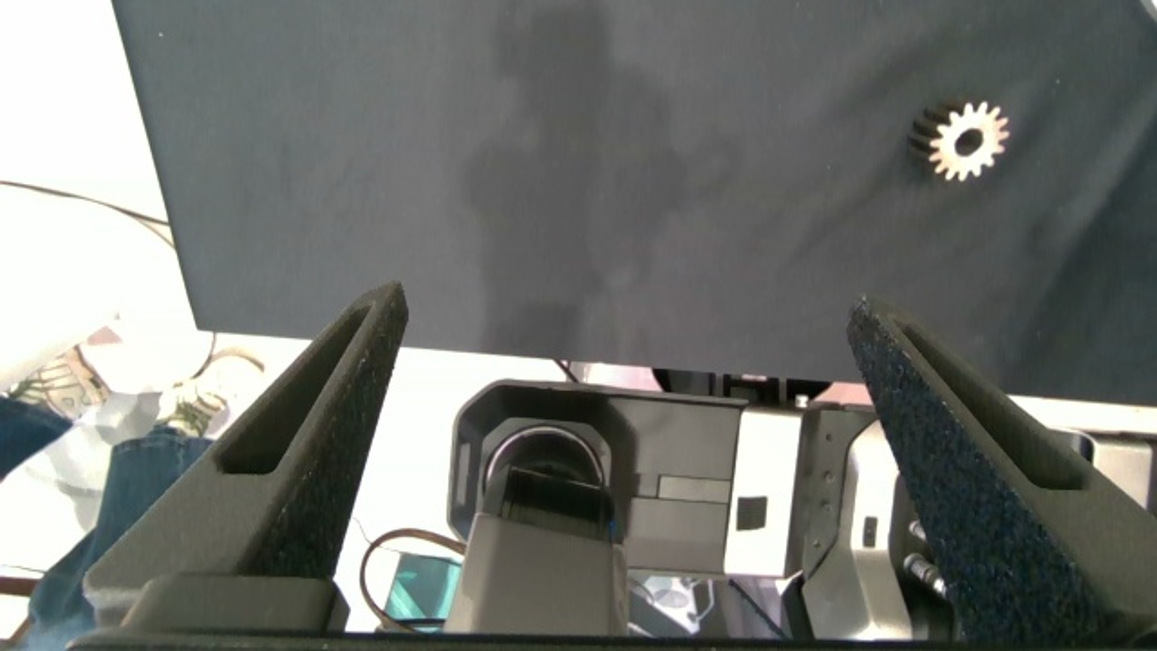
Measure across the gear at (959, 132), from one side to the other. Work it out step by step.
Actual size ≈ 4.0 cm
Edge pixels: (957, 106), (963, 180)
Apparent size = √((963 - 957)² + (180 - 106)²) = 74 px
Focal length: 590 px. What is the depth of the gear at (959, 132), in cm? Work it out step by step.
Depth = focal length · actual size / apparent size = 590 · 4.0 / 74 = 31.9 cm
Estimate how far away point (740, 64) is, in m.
0.323
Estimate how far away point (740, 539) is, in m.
0.482
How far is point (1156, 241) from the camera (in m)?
0.369
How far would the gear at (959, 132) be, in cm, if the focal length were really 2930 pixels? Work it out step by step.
Depth = focal length · actual size / apparent size = 2930 · 4.0 / 74 = 158.4 cm
